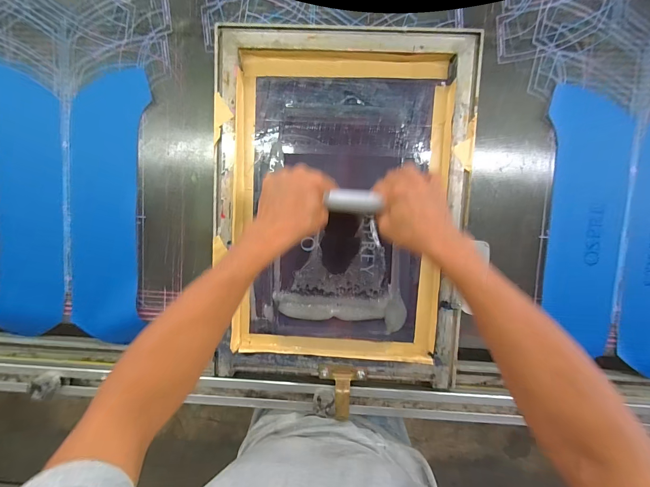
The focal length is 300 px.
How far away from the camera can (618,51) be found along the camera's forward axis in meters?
0.473

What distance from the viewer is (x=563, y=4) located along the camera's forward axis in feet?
1.557

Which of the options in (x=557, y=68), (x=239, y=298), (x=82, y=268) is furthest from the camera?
(x=82, y=268)

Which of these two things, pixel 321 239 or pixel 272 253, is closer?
pixel 272 253

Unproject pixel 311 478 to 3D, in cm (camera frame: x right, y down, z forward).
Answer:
(-1.6, 26.5, 34.1)

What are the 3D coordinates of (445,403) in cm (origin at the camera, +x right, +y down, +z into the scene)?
(21.7, 28.8, 54.1)

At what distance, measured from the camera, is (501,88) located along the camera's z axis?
49.2cm

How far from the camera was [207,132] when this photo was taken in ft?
1.725

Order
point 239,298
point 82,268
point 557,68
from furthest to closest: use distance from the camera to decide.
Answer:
point 82,268, point 557,68, point 239,298

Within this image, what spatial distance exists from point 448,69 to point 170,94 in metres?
0.465

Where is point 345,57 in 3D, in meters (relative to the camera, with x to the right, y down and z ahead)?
(0.033, -0.300, 0.486)

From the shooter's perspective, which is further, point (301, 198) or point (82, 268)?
point (82, 268)

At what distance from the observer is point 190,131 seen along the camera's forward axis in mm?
525

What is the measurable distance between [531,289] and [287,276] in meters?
0.422

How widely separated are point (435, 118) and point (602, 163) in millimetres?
287

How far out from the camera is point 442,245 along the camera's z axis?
338 millimetres

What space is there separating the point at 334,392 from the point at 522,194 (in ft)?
1.513

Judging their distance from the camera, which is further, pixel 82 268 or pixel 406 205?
pixel 82 268

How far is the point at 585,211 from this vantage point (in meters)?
0.512

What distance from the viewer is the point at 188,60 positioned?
509 mm

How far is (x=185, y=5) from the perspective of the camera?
49.8cm

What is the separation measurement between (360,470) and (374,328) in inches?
8.76

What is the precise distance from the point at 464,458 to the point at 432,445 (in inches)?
5.21
